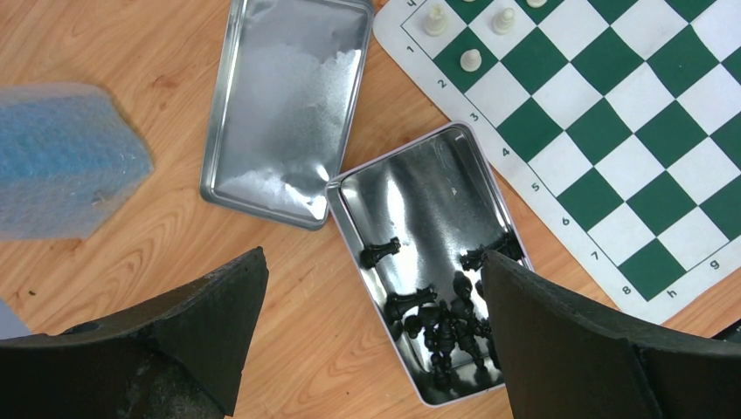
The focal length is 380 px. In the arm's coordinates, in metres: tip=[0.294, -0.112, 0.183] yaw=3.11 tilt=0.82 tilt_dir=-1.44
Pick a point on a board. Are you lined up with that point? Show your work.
Board: at (598, 102)
Spot straight below the gripper: (409, 217)
Gap right in the image ≈ 0.143 m
Gap up in the image ≈ 0.092 m
Image right, in the arm's axes = (cos(yaw), sin(yaw)) = (cos(3.11), sin(3.11)) = (-1.000, 0.032)
Image up, in the arm's axes = (-sin(yaw), cos(yaw)) = (-0.032, -1.000)
Move = gap right × image right + gap up × image up = 0.143 × (-1.000, 0.032) + 0.092 × (-0.032, -1.000) = (-0.146, -0.087) m
New position = tip + move = (0.294, -0.112) + (-0.146, -0.087) = (0.148, -0.199) m
Distance to move = √((-0.146)² + (-0.087)²) = 0.170 m
Lined up (within 0.02 m)? 0.170 ≥ 0.02, so no
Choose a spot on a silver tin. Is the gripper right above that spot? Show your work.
Silver tin: at (294, 39)
Spot straight below the gripper: (409, 217)
Gap right in the image ≈ -0.097 m
Gap up in the image ≈ 0.146 m
Image right, in the arm's axes = (cos(yaw), sin(yaw)) = (cos(3.11), sin(3.11)) = (-1.000, 0.032)
Image up, in the arm's axes = (-sin(yaw), cos(yaw)) = (-0.032, -1.000)
Move = gap right × image right + gap up × image up = -0.097 × (-1.000, 0.032) + 0.146 × (-0.032, -1.000) = (0.092, -0.149) m
New position = tip + move = (0.294, -0.112) + (0.092, -0.149) = (0.386, -0.261) m
Distance to move = √(0.092² + (-0.149)²) = 0.175 m
Lined up (within 0.02 m)? 0.175 ≥ 0.02, so no
